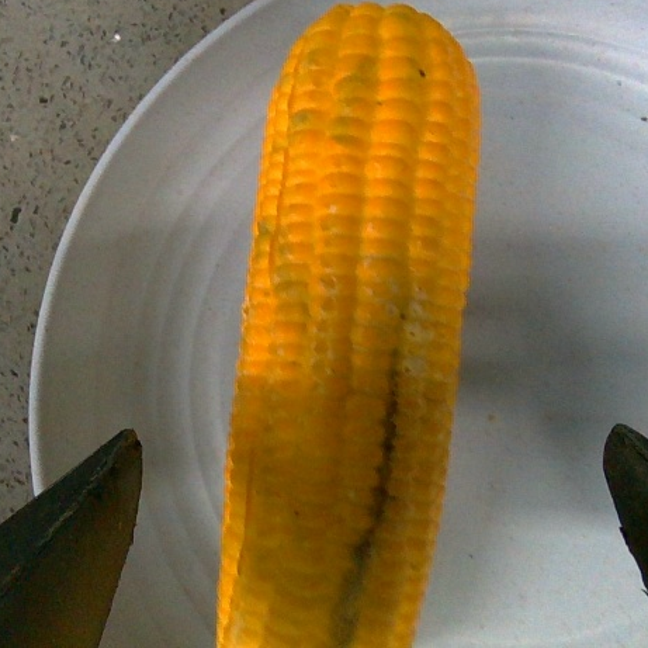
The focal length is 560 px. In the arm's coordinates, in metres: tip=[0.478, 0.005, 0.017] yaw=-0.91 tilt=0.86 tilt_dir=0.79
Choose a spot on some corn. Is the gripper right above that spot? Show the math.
Corn: pixel (360, 338)
Where the gripper would land: (368, 442)
Offset right in the picture ~ -0.001 m
Offset up in the picture ~ 0.018 m
Picture right, in the arm's axes = (cos(yaw), sin(yaw)) = (cos(-0.91), sin(-0.91)) = (0.614, -0.790)
Picture up, in the arm's axes = (-sin(yaw), cos(yaw)) = (0.790, 0.614)
Move = offset right * picture right + offset up * picture up = -0.001 * (0.614, -0.790) + 0.018 * (0.790, 0.614) = (0.014, 0.012) m
Target = tip + move = (0.478, 0.005) + (0.014, 0.012) = (0.492, 0.017) m
Distance to move = sqrt(0.014**2 + 0.012**2) = 0.018 m
Lined up (within 0.02 m)? 0.018 < 0.02, so yes
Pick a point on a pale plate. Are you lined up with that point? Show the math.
Pale plate: pixel (579, 256)
Where the gripper would land: (368, 442)
Offset right in the picture ~ 0.053 m
Offset up in the picture ~ 0.052 m
Picture right, in the arm's axes = (cos(yaw), sin(yaw)) = (cos(-0.91), sin(-0.91)) = (0.614, -0.790)
Picture up, in the arm's axes = (-sin(yaw), cos(yaw)) = (0.790, 0.614)
Move = offset right * picture right + offset up * picture up = 0.053 * (0.614, -0.790) + 0.052 * (0.790, 0.614) = (0.074, -0.010) m
Target = tip + move = (0.478, 0.005) + (0.074, -0.010) = (0.552, -0.005) m
Distance to move = sqrt(0.074**2 + (-0.010)**2) = 0.075 m
Lined up (within 0.02 m)? 0.075 >= 0.02, so no
